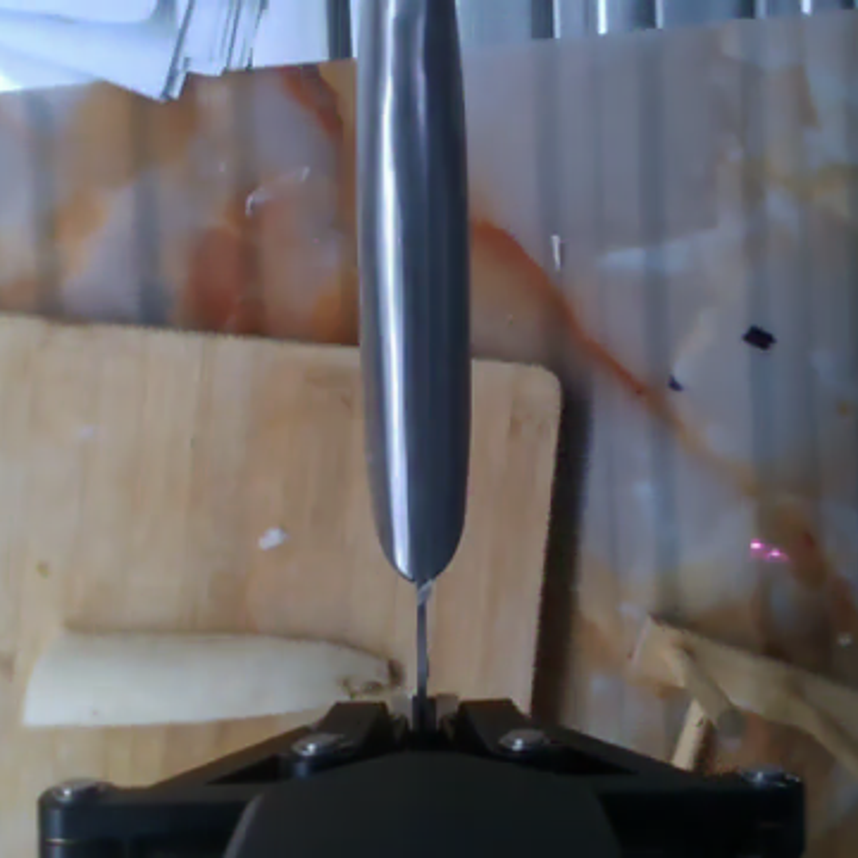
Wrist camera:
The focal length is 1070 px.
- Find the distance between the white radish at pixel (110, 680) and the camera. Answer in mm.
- About 403 mm.
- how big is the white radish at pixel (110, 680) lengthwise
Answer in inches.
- I'd put the white radish at pixel (110, 680) at 5.4 in.
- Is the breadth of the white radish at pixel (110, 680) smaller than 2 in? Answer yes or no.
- yes
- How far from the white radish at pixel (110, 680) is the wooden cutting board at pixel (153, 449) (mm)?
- Approximately 87 mm.
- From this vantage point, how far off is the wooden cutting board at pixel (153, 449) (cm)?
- Estimated at 41.1 cm.
